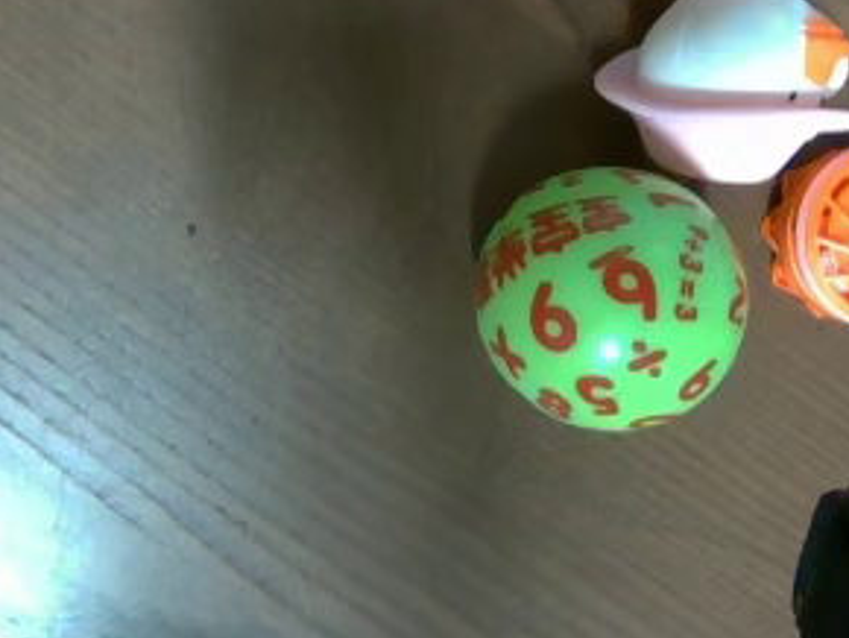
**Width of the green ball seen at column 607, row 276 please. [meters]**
0.062 meters.

